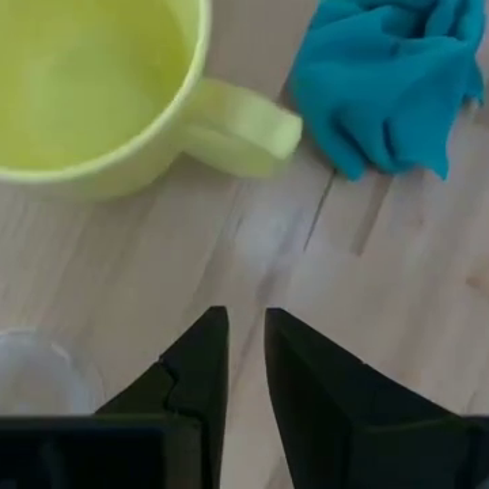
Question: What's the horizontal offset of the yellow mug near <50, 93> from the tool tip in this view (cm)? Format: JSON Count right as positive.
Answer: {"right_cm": -7.9}

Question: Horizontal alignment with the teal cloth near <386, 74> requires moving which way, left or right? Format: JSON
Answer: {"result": "right"}

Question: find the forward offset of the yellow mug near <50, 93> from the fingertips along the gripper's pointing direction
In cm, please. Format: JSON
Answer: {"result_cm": 10.7}

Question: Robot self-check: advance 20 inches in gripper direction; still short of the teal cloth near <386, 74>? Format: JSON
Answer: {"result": false}

